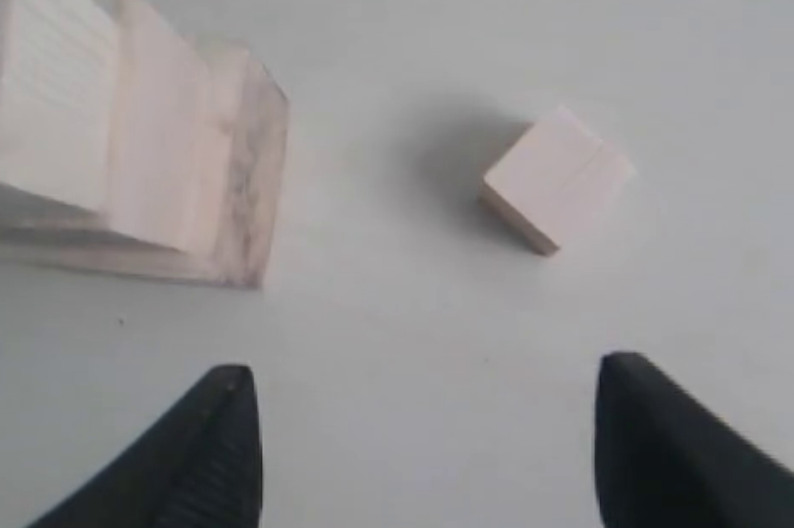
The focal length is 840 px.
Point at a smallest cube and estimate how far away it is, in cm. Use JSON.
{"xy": [561, 174], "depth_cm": 29.8}
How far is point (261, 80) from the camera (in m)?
0.29
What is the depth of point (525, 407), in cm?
32.3
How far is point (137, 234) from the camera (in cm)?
21.4
